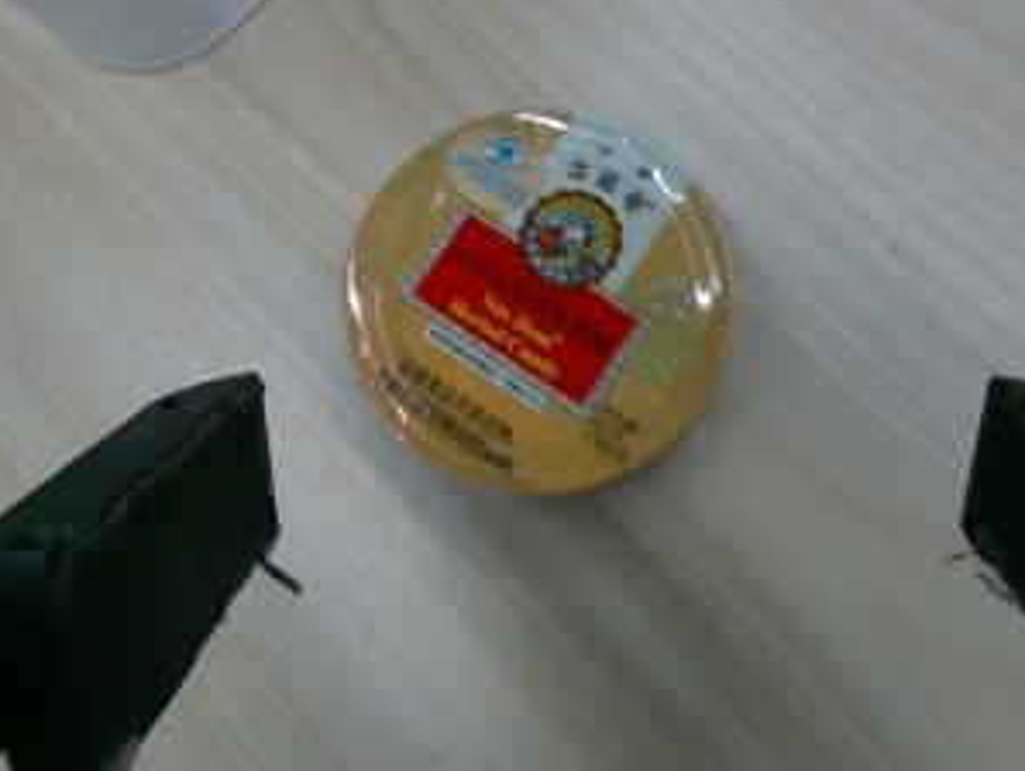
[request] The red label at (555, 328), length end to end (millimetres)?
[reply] about 38 mm
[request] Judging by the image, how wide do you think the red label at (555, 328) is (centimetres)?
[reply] about 1.5 cm
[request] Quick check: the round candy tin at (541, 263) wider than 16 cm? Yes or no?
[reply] no
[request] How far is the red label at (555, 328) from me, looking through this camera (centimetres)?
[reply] about 13.7 cm
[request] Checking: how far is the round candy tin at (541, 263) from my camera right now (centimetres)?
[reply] about 13.9 cm
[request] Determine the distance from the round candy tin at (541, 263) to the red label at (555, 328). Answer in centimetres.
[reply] about 1.3 cm
